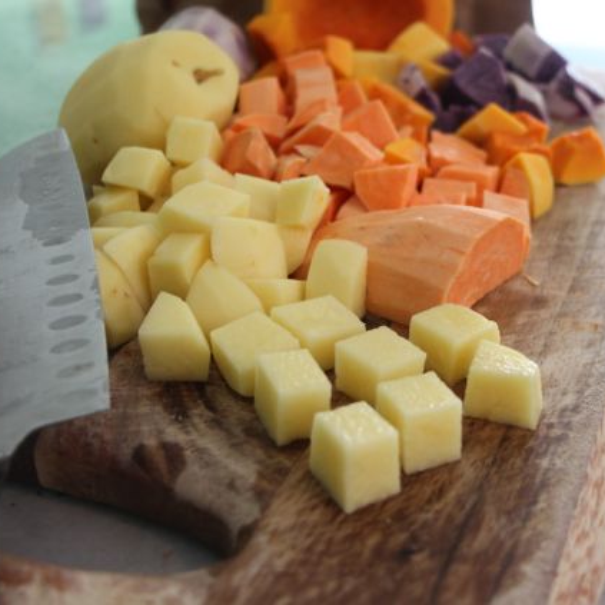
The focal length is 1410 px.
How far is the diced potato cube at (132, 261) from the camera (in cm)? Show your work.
Opposite edges: (144, 224), (144, 308)
Real size ~ 2.7 cm
Size in the image = 308 - 224 = 84 px
Distance from the camera = focal length * real size / size in the image = 1410 * 2.7 / 84 = 45.3 cm
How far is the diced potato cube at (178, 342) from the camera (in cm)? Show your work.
Opposite edges: (167, 292), (167, 381)
Real size ~ 2.6 cm
Size in the image = 381 - 292 = 89 px
Distance from the camera = focal length * real size / size in the image = 1410 * 2.6 / 89 = 41.2 cm
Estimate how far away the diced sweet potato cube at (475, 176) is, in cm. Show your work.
Opposite edges: (434, 175), (500, 175)
Real size ~ 2.4 cm
Size in the image = 500 - 434 = 66 px
Distance from the camera = focal length * real size / size in the image = 1410 * 2.4 / 66 = 51.3 cm
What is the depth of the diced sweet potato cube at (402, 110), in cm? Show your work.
Opposite edges: (360, 80), (430, 130)
Real size ~ 3.4 cm
Size in the image = sqrt((430 - 360)**2 + (130 - 80)**2) = 86 px
Distance from the camera = focal length * real size / size in the image = 1410 * 3.4 / 86 = 55.7 cm
